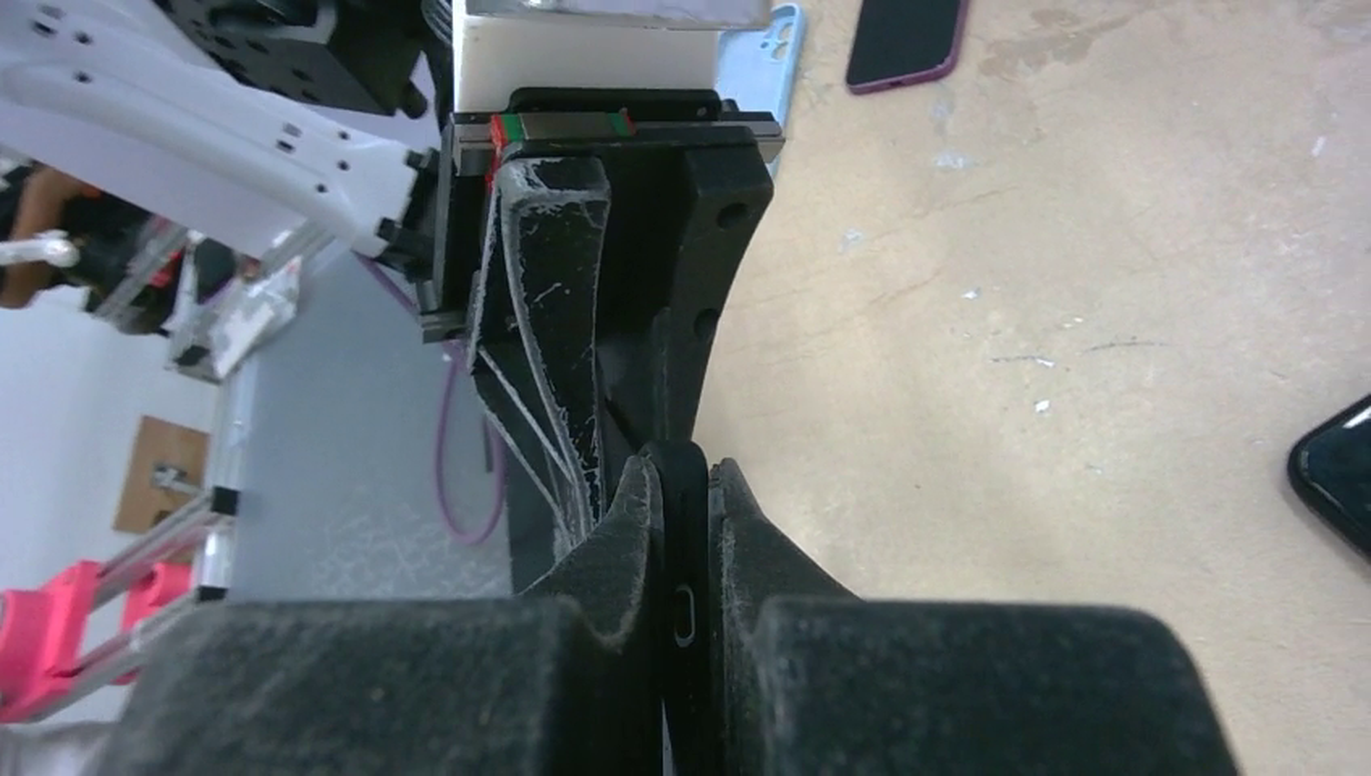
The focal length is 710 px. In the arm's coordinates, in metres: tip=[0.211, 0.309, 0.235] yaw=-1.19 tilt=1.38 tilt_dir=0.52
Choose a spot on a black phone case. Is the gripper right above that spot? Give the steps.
Black phone case: pixel (1329, 456)
Spot straight below the gripper: (973, 604)
Gap right in the image ≈ 0.136 m
Gap up in the image ≈ 0.038 m
Image right, in the arm's axes = (cos(yaw), sin(yaw)) = (cos(-1.19), sin(-1.19)) = (0.372, -0.928)
Image up, in the arm's axes = (-sin(yaw), cos(yaw)) = (0.928, 0.372)
Move = gap right × image right + gap up × image up = 0.136 × (0.372, -0.928) + 0.038 × (0.928, 0.372) = (0.086, -0.112) m
Goal = tip + move = (0.211, 0.309) + (0.086, -0.112) = (0.297, 0.197) m
Length of the move = √(0.086² + (-0.112)²) = 0.141 m
Lined up (within 0.02 m)? 0.141 ≥ 0.02, so no
